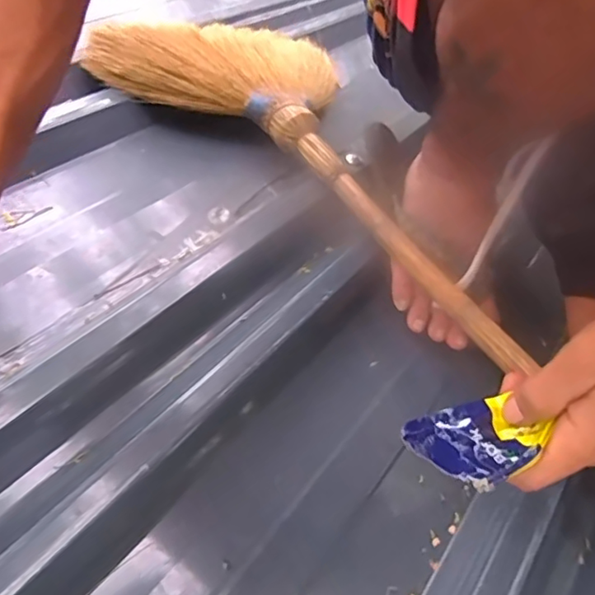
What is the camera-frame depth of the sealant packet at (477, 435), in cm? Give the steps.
Edges: (429, 462), (553, 420)
True size across the view ≈ 7.3 cm
Size in pixels = √((553 - 429)² + (462 - 420)²) = 131 px
Focal length ≈ 550 px
Distance = focal length · true size / size in pixels = 550 · 7.3 / 131 = 30.6 cm
